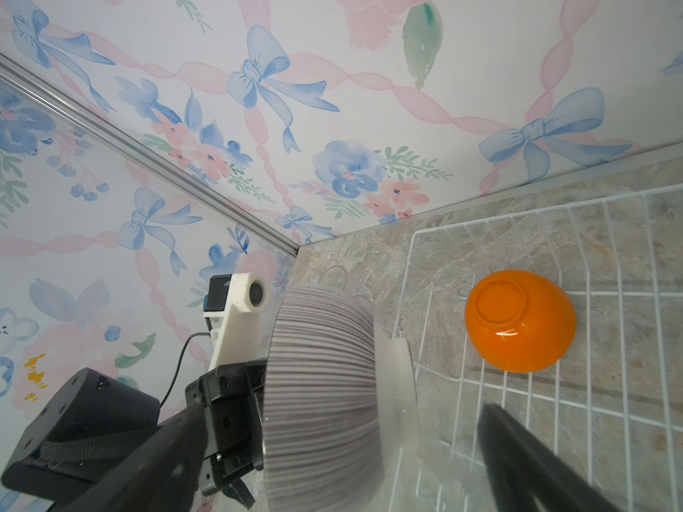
- Tell me which of the surface at [523, 143] and the ribbed bowl at [323, 399] sits nearer to the lens.
- the ribbed bowl at [323, 399]
- Estimate how far from the lens the surface at [274, 112] is.
- That's 492 mm.
- For the surface at [542, 322] and the surface at [232, 246], whose distance to the camera is larger?
- The surface at [232, 246] is the farther one.
- Now find how far the surface at [444, 453] is from the ribbed bowl at [323, 399].
- Roughly 350 mm.
- Of the surface at [583, 43] and the surface at [444, 453], which is a longer way from the camera?
- The more distant is the surface at [444, 453].
